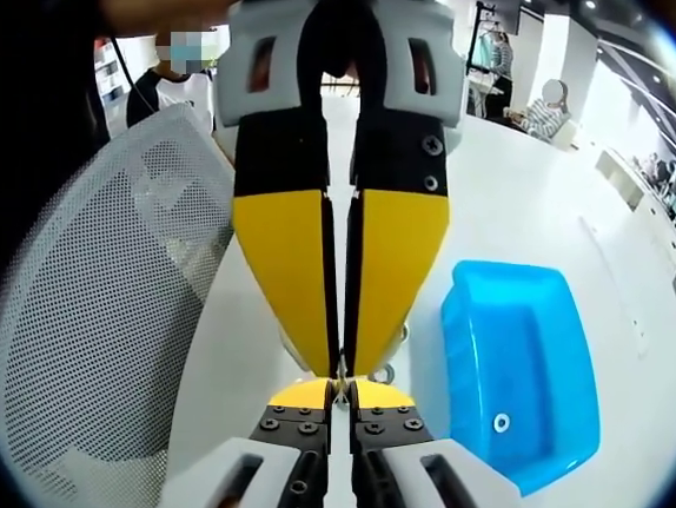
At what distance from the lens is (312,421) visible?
7.2 cm

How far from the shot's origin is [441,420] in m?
0.137

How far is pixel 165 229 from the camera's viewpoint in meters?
0.205

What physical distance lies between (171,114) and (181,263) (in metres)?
0.167

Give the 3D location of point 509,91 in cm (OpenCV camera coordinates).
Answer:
(156.1, -154.9, 152.1)

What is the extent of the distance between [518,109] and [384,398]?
259.8 cm

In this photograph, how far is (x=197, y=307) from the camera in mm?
224

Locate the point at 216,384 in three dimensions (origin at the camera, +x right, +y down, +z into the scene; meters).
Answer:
(-0.094, 0.098, 0.154)

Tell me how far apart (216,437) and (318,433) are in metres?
0.126

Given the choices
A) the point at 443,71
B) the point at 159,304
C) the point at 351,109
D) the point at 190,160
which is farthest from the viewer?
the point at 351,109

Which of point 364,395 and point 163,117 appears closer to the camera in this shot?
point 364,395

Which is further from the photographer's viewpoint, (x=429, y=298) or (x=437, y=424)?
(x=429, y=298)

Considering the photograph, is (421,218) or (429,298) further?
(429,298)

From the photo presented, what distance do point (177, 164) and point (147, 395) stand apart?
0.764 ft

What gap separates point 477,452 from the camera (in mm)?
90

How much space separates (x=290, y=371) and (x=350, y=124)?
0.471 m

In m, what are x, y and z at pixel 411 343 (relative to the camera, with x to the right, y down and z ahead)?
(0.057, 0.069, 0.178)

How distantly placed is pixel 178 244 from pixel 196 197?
0.191ft

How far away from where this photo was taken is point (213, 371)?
6.32 inches

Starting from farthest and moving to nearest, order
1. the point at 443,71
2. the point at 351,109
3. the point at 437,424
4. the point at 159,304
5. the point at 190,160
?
1. the point at 351,109
2. the point at 190,160
3. the point at 159,304
4. the point at 437,424
5. the point at 443,71

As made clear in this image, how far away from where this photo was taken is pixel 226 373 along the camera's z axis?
6.34 inches

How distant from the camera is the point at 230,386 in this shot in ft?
0.506

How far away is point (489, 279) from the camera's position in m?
0.168
